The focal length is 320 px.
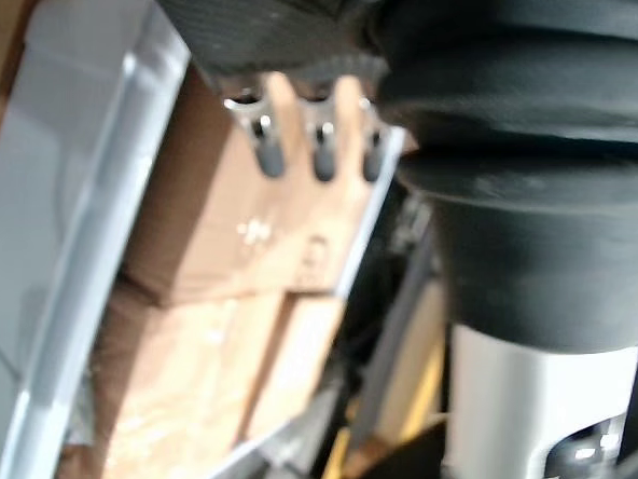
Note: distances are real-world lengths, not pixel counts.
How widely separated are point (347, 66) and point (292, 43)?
0.062 feet

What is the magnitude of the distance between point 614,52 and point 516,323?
5.0 cm

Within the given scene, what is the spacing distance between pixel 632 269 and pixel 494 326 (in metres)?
0.028

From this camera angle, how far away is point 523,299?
0.064m

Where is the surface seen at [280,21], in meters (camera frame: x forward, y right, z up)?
(0.083, -0.009, 0.054)

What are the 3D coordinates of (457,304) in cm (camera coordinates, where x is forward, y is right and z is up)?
(8.0, 3.4, -1.6)

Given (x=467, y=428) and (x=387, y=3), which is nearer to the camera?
(x=387, y=3)

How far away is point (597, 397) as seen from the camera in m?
0.070

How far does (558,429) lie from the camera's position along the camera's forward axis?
7.2 cm

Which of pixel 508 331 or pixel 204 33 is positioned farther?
pixel 204 33

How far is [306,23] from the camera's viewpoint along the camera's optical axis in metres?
0.082

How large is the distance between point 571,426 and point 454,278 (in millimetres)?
42

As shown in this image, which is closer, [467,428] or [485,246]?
[485,246]

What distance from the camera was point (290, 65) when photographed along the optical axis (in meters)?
0.101

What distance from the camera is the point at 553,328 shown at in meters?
0.063

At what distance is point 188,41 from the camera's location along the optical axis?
9.3 centimetres

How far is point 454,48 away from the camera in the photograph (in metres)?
0.056
